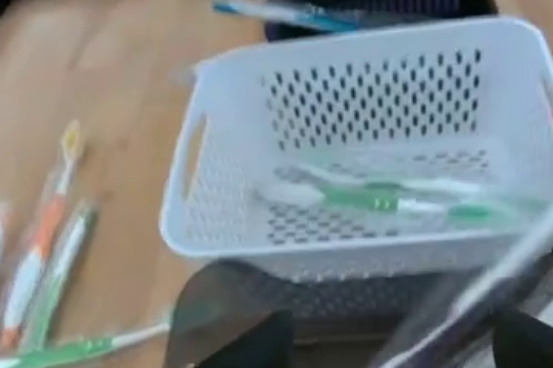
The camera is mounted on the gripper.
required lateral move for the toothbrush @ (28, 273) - Left
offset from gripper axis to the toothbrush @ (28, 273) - Left by 9 in / down by 3 in
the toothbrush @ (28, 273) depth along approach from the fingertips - 8 in
